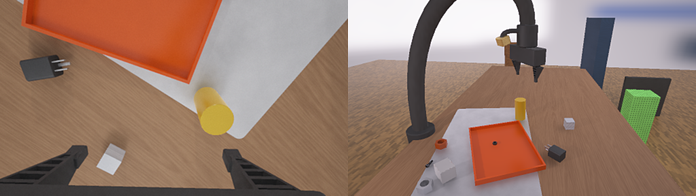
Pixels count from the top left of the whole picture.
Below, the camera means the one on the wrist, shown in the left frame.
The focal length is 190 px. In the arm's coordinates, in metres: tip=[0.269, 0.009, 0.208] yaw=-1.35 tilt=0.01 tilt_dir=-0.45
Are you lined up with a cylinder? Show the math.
Cylinder: pixel (213, 112)
Spot straight below the gripper: (165, 83)
Gap right in the picture ≈ 0.061 m
Gap up in the picture ≈ -0.014 m
Picture right, in the arm's axes = (cos(yaw), sin(yaw)) = (cos(-1.35), sin(-1.35)) = (0.219, -0.976)
Picture up, in the arm's axes = (-sin(yaw), cos(yaw)) = (0.976, 0.219)
Move = gap right × picture right + gap up × picture up = 0.061 × (0.219, -0.976) + (-0.014) × (0.976, 0.219) = (0.000, -0.063) m
Goal = tip + move = (0.269, 0.009) + (0.000, -0.063) = (0.269, -0.054) m
Distance to move = √(0.000² + (-0.063)²) = 0.063 m
Lined up (within 0.02 m)? 0.063 ≥ 0.02, so no
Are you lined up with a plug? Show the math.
Plug: pixel (43, 67)
Spot straight below the gripper: (165, 83)
Gap right in the picture ≈ -0.173 m
Gap up in the picture ≈ 0.025 m
Picture right, in the arm's axes = (cos(yaw), sin(yaw)) = (cos(-1.35), sin(-1.35)) = (0.219, -0.976)
Picture up, in the arm's axes = (-sin(yaw), cos(yaw)) = (0.976, 0.219)
Move = gap right × picture right + gap up × picture up = -0.173 × (0.219, -0.976) + 0.025 × (0.976, 0.219) = (-0.013, 0.174) m
Goal = tip + move = (0.269, 0.009) + (-0.013, 0.174) = (0.256, 0.183) m
Distance to move = √((-0.013)² + 0.174²) = 0.174 m
Lined up (within 0.02 m)? 0.174 ≥ 0.02, so no
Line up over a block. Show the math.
Block: pixel (111, 159)
Spot straight below the gripper: (165, 83)
Gap right in the picture ≈ -0.086 m
Gap up in the picture ≈ -0.123 m
Picture right, in the arm's axes = (cos(yaw), sin(yaw)) = (cos(-1.35), sin(-1.35)) = (0.219, -0.976)
Picture up, in the arm's axes = (-sin(yaw), cos(yaw)) = (0.976, 0.219)
Move = gap right × picture right + gap up × picture up = -0.086 × (0.219, -0.976) + (-0.123) × (0.976, 0.219) = (-0.139, 0.057) m
Goal = tip + move = (0.269, 0.009) + (-0.139, 0.057) = (0.130, 0.066) m
Distance to move = √((-0.139)² + 0.057²) = 0.150 m
Lined up to begin with (within 0.02 m)? 0.150 ≥ 0.02, so no
